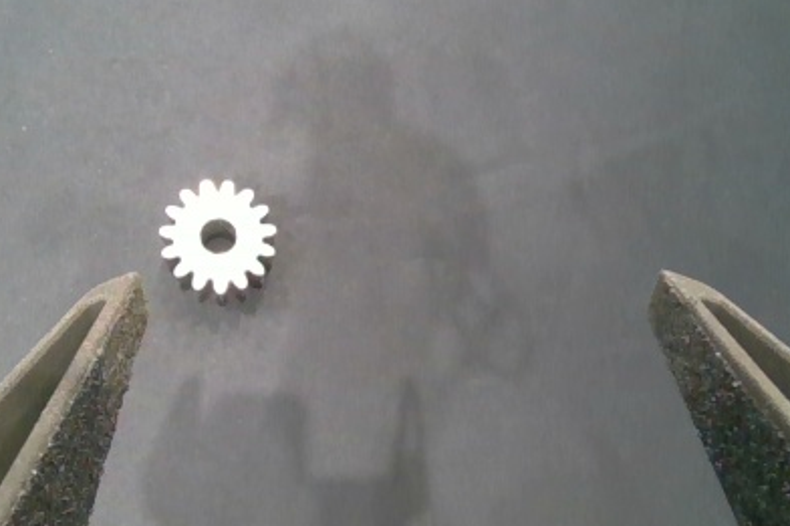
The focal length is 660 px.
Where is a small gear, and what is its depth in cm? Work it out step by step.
Pixel: (218, 232)
Edges: (170, 216), (267, 260)
Size in the image = sqrt((267 - 170)^2 + (260 - 216)^2) = 107 px
Real size ≈ 4.7 cm
Depth = focal length * real size / size in the image = 660 * 4.7 / 107 = 29.0 cm
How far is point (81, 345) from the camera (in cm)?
10.2
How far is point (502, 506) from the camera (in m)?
0.328
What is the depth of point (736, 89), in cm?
37.4
